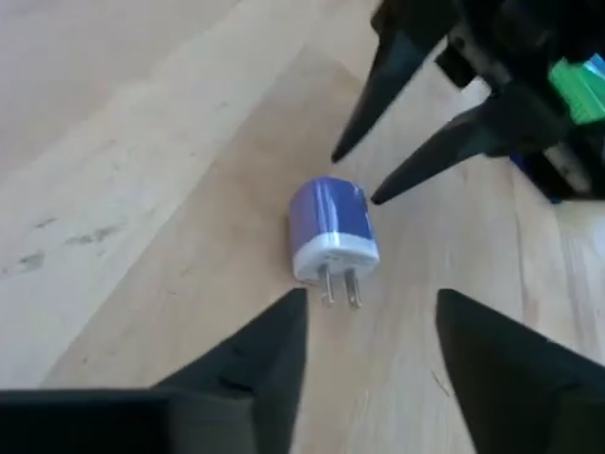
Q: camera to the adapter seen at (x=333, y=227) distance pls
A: 15.1cm
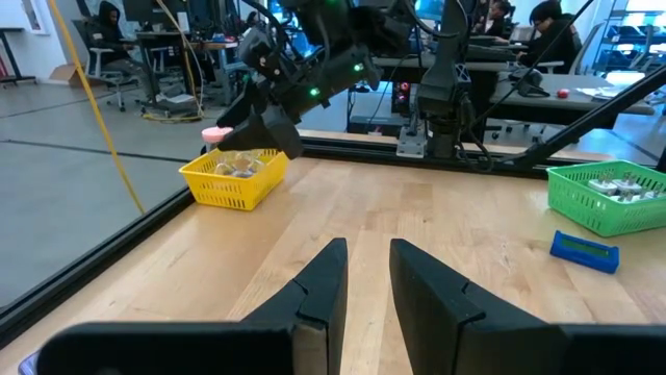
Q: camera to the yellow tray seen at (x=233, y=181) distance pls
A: 45.2cm
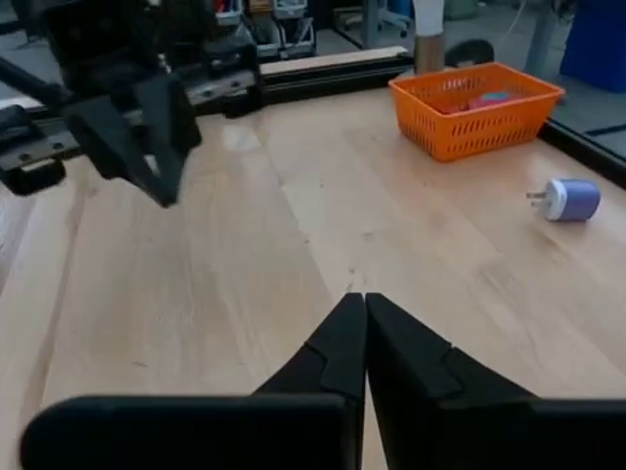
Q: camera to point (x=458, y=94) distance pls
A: 52.3cm
